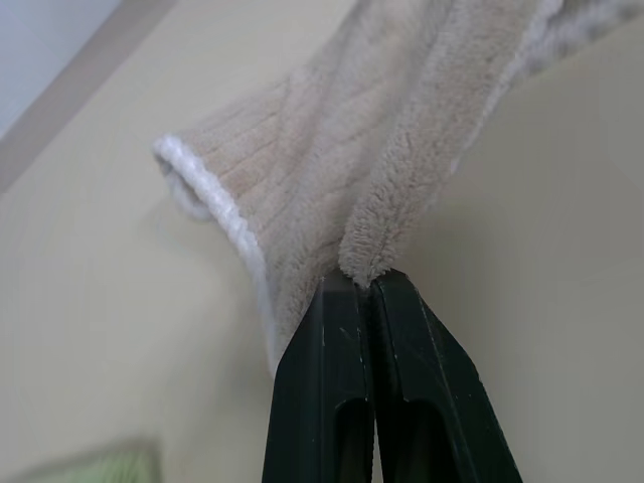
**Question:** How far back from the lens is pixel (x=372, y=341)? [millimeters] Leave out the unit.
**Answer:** 74

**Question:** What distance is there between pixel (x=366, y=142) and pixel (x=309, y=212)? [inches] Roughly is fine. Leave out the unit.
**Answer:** 1

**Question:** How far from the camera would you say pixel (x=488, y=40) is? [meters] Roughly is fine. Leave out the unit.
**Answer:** 0.08

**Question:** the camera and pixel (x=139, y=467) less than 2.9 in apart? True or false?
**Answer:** false

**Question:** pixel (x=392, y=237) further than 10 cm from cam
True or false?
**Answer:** false

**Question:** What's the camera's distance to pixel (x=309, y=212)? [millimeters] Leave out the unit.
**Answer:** 105

